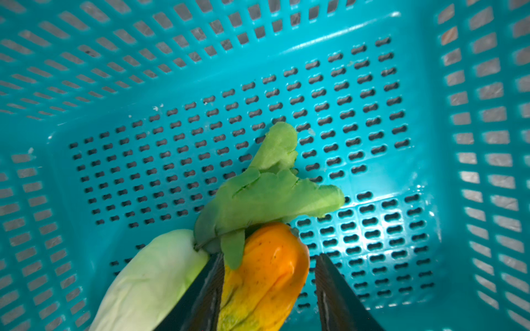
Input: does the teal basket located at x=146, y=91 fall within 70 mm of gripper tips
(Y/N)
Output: N
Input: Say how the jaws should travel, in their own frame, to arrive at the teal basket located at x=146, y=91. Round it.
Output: 0.09 m left; 0.07 m up; 0.08 m forward
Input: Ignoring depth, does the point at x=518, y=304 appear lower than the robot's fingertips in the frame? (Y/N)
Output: Y
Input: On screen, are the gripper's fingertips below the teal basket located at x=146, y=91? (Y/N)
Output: Y
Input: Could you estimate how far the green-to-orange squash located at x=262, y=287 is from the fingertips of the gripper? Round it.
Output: 0.01 m
